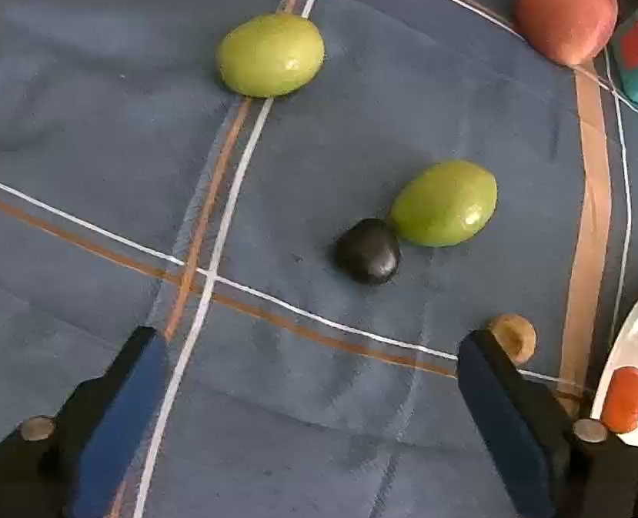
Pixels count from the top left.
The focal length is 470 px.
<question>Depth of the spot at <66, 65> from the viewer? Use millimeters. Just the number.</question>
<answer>196</answer>
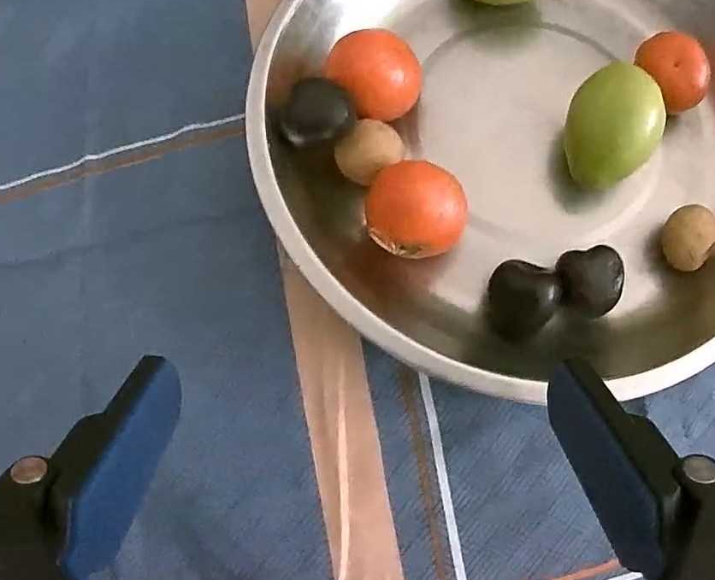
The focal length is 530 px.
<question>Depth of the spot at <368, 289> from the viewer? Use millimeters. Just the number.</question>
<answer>180</answer>
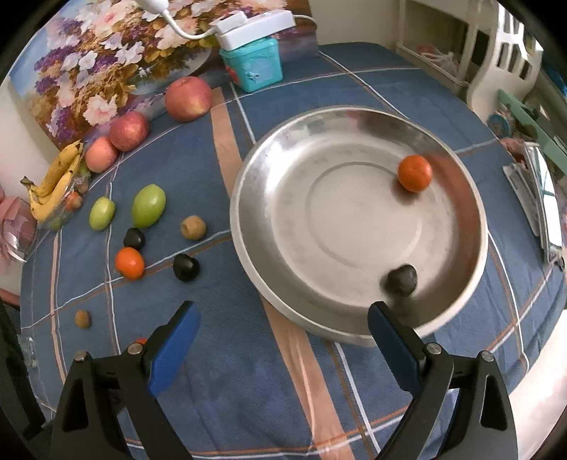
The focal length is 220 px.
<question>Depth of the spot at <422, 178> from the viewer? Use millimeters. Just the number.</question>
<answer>165</answer>
